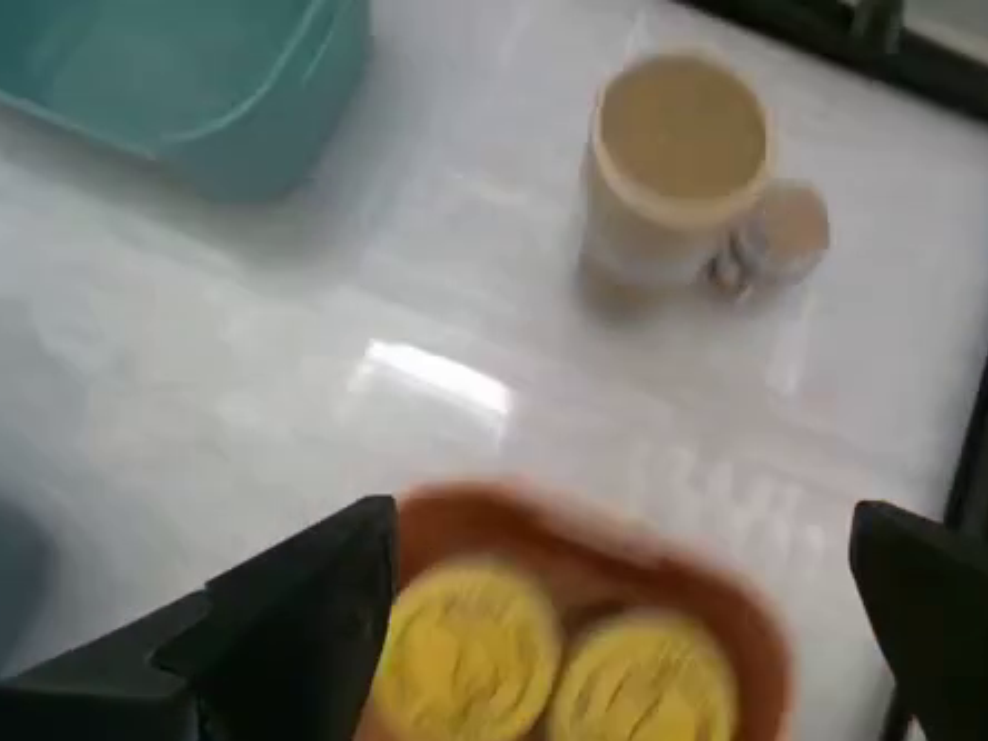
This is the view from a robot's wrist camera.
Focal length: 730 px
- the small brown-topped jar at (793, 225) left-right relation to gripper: right
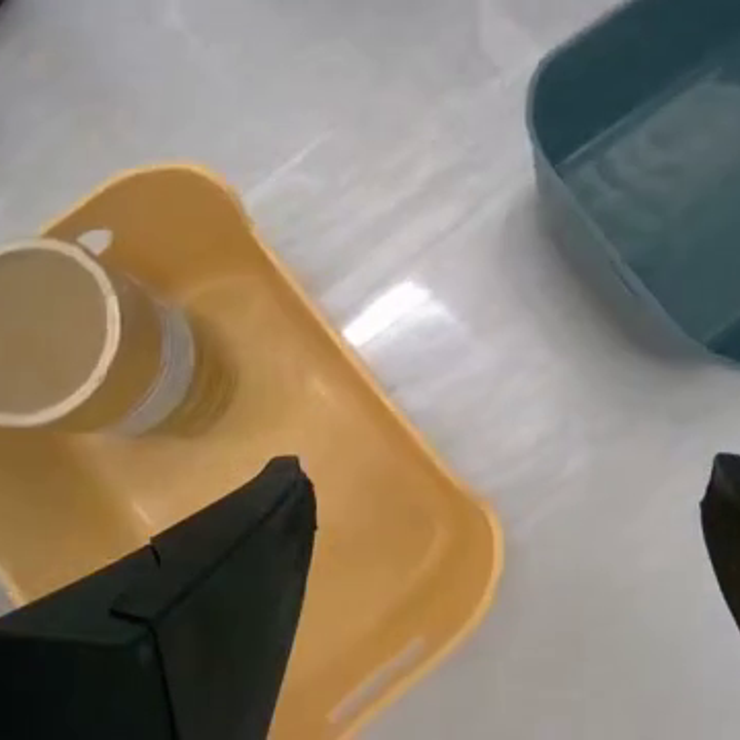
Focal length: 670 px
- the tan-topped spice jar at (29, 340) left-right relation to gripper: left
